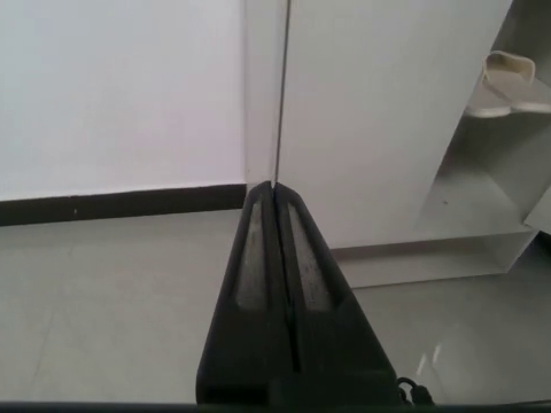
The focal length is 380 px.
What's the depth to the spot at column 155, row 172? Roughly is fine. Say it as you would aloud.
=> Seventy-seven centimetres
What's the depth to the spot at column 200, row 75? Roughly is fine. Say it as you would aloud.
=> Sixty-six centimetres
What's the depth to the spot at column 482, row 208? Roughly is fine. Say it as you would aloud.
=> Seventy-four centimetres
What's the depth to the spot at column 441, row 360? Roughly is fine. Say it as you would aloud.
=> Sixty-seven centimetres
